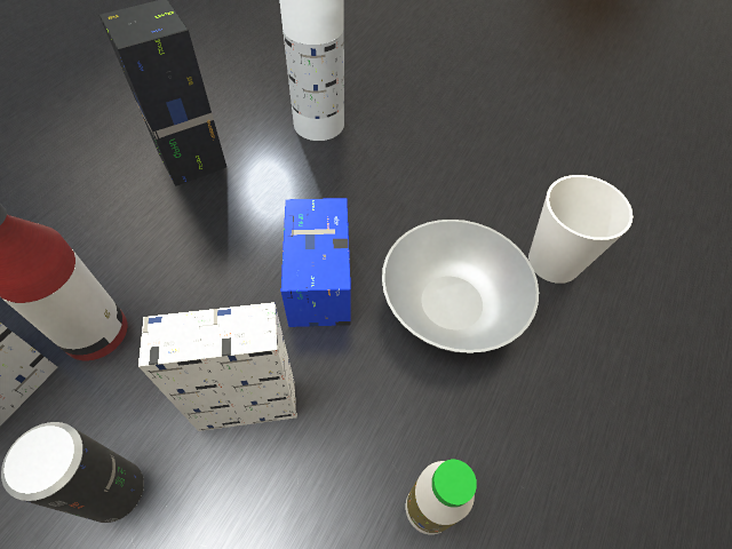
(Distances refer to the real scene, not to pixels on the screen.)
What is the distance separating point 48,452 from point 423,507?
272mm

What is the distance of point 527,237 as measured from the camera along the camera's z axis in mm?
631

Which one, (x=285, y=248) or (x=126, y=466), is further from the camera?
(x=285, y=248)

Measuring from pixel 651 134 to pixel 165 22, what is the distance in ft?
2.265

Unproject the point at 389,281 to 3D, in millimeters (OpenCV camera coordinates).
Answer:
(26, 8, 541)

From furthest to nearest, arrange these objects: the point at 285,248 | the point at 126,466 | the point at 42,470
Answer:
the point at 285,248
the point at 126,466
the point at 42,470

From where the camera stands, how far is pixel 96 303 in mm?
476

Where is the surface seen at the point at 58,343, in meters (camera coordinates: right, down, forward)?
(-0.306, 0.069, 0.487)

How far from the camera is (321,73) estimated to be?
625 mm

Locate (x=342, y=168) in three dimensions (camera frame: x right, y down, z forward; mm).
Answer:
(-33, -149, 687)

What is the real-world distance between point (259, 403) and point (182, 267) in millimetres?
229

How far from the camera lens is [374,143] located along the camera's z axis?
71.7cm

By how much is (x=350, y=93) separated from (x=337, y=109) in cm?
10.8

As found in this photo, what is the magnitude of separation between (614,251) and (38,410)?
68.0 centimetres

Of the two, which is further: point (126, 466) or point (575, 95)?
point (575, 95)

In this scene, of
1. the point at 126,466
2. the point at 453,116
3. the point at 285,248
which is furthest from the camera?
the point at 453,116

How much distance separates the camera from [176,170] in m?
0.640

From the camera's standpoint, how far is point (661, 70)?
83.9 centimetres

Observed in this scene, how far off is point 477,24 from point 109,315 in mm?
790

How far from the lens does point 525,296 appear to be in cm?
53.9

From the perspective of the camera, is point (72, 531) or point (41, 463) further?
point (72, 531)

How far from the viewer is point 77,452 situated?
13.57 inches

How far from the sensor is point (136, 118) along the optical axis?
72.9cm
